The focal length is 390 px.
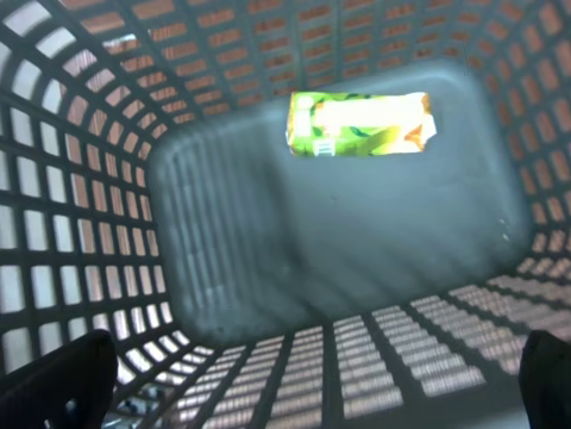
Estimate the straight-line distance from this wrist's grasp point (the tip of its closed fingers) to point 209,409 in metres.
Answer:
0.167

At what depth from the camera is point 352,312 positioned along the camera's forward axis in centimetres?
37.0

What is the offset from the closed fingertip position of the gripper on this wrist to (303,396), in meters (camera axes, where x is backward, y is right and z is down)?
(-0.124, 0.005, 0.070)

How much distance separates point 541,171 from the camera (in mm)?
324

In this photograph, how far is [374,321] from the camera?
33.3 centimetres

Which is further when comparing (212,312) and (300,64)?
(212,312)

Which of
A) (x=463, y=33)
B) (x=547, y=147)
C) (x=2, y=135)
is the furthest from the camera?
(x=463, y=33)

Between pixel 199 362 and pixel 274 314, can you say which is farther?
pixel 274 314

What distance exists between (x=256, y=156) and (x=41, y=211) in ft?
0.669

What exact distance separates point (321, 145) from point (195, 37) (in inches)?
5.59

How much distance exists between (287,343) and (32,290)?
19.3cm

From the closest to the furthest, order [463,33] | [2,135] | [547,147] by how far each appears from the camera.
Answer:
[2,135] < [547,147] < [463,33]

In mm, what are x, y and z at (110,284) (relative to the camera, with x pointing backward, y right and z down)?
(-303, -133, 53)

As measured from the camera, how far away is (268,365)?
0.289m

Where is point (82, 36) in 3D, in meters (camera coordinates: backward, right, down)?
(-0.272, -0.138, -0.121)

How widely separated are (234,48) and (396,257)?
239 mm

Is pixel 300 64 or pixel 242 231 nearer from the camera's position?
pixel 300 64

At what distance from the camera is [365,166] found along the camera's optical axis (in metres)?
0.391

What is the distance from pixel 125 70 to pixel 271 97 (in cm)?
13.9

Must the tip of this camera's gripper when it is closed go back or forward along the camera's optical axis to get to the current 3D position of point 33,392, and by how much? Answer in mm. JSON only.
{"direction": "back", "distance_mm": 23}

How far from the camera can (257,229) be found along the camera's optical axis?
394 millimetres

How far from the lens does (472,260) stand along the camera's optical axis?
36.3 cm

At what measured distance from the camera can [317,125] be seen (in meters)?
0.358

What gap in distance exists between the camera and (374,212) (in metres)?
0.383

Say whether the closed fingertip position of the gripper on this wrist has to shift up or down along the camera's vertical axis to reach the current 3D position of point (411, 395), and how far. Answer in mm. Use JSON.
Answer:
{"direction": "down", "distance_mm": 58}

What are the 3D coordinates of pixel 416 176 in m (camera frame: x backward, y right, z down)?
(-0.384, 0.134, -0.038)

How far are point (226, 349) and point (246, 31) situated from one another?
10.73 inches
